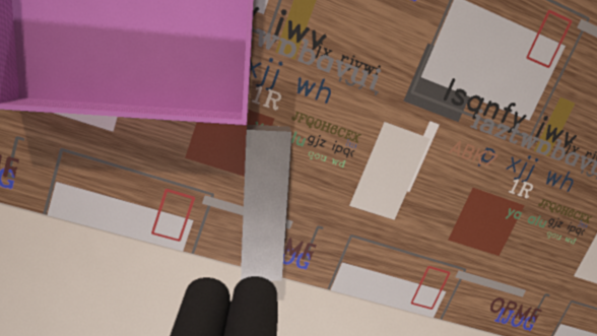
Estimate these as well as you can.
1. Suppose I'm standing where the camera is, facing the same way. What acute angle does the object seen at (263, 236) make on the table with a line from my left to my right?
~86 degrees
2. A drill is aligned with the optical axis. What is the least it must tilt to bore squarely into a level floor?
~18 degrees
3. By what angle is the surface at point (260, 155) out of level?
~0 degrees
